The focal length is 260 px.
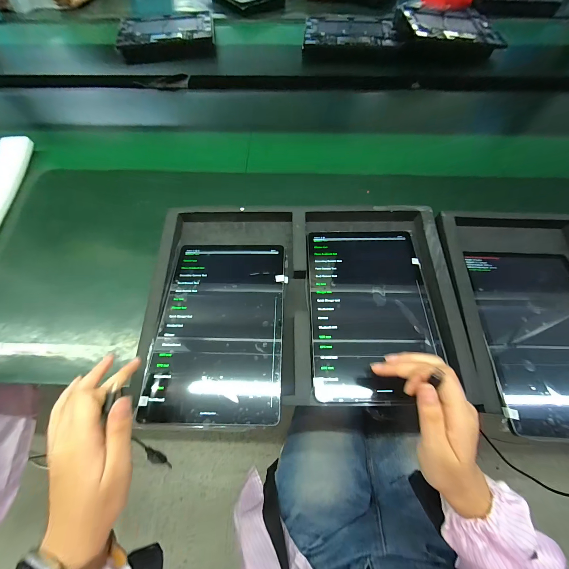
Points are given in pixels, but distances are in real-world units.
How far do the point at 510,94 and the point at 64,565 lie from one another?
4.484 feet

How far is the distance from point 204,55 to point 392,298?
2.827 feet

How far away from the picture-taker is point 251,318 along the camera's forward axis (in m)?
0.361

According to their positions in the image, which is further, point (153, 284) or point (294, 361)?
point (153, 284)

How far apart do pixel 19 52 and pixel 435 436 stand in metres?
1.462

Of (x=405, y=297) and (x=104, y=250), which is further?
(x=104, y=250)

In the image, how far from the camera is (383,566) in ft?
1.172

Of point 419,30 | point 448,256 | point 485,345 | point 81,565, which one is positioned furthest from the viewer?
point 419,30

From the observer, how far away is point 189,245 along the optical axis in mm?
430

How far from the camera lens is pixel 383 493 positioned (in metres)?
0.444

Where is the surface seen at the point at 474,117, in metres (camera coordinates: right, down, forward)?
(0.712, -0.626, 0.975)

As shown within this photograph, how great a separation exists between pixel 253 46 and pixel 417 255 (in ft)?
2.676

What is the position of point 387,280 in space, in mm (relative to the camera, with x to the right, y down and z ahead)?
(152, -6, 382)

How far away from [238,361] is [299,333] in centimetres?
8.6

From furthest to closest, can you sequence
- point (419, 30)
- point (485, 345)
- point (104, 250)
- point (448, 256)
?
point (419, 30) → point (104, 250) → point (448, 256) → point (485, 345)

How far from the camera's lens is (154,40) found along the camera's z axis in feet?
2.336

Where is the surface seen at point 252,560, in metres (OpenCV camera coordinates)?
(-0.046, 0.402, 0.383)

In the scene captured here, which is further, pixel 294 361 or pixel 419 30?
pixel 419 30

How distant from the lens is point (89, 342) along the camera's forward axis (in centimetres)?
39.3

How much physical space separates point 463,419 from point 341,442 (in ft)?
0.990

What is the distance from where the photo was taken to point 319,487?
41.6 centimetres

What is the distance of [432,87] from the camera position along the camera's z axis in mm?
902

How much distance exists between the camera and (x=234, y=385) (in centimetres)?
32.0
